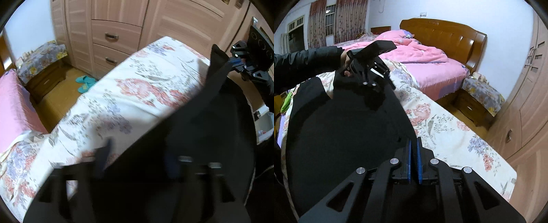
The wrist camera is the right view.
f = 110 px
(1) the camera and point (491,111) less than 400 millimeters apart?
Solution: no
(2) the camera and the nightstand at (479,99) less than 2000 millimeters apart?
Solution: yes
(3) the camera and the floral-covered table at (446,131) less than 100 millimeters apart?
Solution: no
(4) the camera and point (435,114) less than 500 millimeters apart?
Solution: yes
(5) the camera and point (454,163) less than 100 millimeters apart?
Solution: no
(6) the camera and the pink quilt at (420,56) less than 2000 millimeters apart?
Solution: yes
